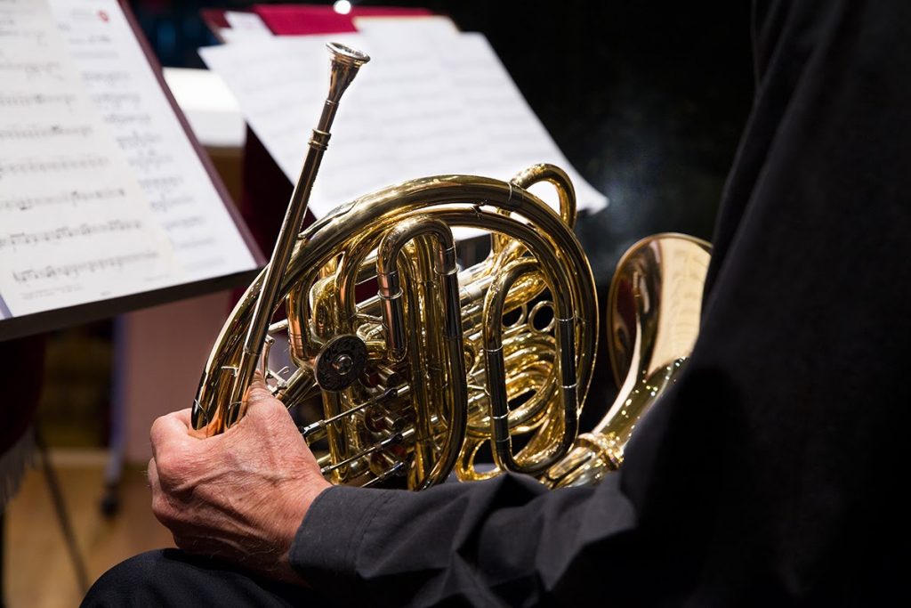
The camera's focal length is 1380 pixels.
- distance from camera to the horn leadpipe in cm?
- Maybe 108.1 centimeters.
